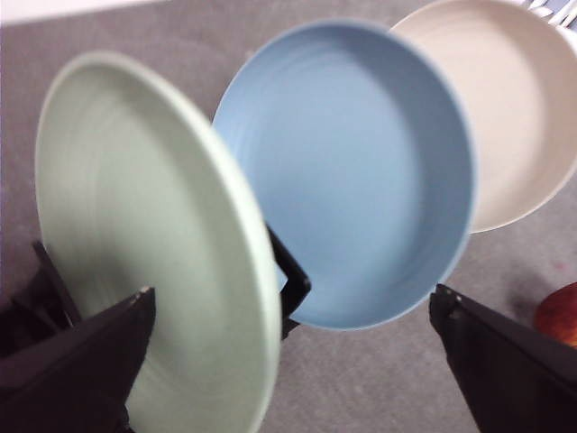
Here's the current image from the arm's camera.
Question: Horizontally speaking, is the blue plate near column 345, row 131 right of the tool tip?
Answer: yes

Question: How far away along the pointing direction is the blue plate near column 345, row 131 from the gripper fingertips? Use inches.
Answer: ~6.5 inches

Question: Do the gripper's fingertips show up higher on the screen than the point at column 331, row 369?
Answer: yes

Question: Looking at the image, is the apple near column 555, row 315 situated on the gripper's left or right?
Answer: right

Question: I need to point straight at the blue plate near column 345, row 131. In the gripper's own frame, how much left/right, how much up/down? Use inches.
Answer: right by 1.4 inches and up by 1.1 inches

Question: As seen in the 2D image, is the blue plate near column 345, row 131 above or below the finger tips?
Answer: above

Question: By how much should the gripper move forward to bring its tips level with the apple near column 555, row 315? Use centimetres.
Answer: ~17.2 centimetres

